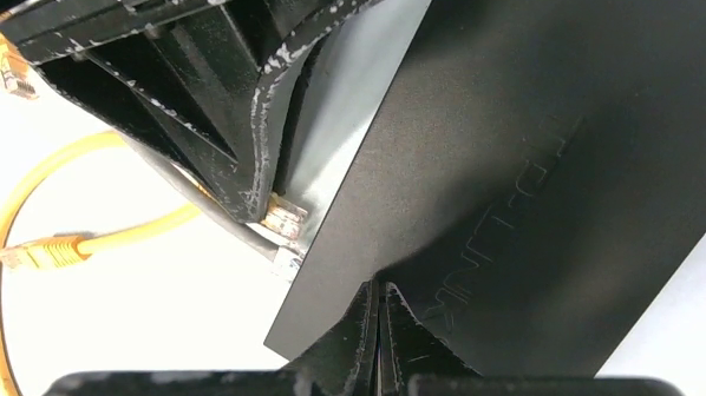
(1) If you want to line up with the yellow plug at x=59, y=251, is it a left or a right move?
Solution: Should be left.
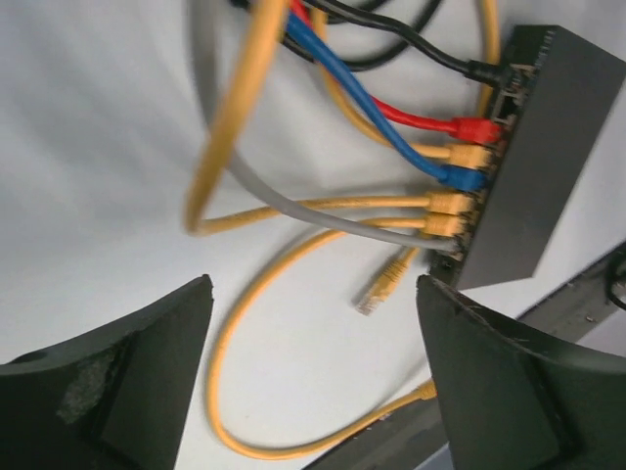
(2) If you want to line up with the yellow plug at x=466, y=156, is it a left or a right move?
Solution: Should be right.
